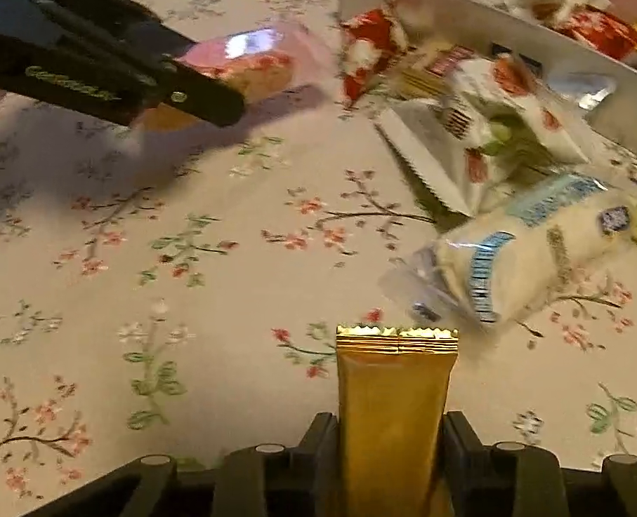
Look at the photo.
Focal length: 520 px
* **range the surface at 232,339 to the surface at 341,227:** 0.066 m
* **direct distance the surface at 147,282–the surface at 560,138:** 0.177 m
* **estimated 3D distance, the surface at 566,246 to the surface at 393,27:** 0.161 m
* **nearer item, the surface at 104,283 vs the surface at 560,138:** the surface at 560,138
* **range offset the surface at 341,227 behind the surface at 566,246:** 0.035 m
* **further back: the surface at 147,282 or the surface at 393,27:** the surface at 393,27
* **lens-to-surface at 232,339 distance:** 0.192 m
